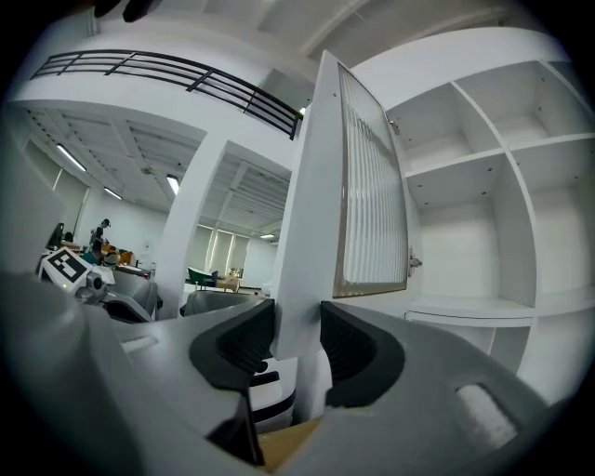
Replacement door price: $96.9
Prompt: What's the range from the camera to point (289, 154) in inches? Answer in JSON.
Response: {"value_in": 58.4}

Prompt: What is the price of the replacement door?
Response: The replacement door costs $96.9.

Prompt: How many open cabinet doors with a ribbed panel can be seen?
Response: There is one open cabinet door with a ribbed panel.

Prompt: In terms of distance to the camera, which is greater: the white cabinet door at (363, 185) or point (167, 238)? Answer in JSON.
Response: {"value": "point (167, 238)"}

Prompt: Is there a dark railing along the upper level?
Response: Yes, a dark railing runs along the upper level.

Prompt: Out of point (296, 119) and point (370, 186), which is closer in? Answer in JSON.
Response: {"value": "point (370, 186)"}

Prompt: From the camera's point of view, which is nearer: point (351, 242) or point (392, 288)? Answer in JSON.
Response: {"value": "point (351, 242)"}

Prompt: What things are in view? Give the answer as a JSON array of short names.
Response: ["gripper jaws", "cabinet door", "shelves", "black railing", "ceiling lights", "pillar", "black and white marker"]

